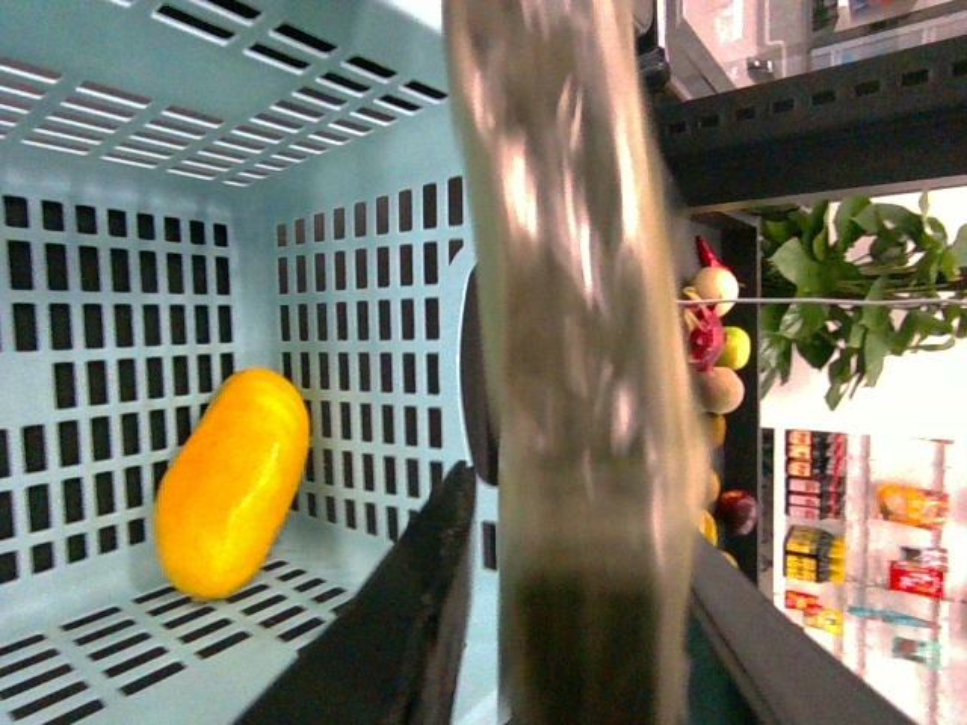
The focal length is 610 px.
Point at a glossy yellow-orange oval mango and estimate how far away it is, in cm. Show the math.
Pixel: (231, 481)
Edge pixels: (179, 589), (284, 378)
Apparent size = sqrt((284 - 179)^2 + (589 - 378)^2) = 236 px
Actual size: about 11.3 cm
Distance = focal length * actual size / apparent size = 610 * 11.3 / 236 = 29.2 cm
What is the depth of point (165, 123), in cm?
24.6
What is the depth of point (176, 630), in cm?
27.3
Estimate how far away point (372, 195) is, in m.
0.307
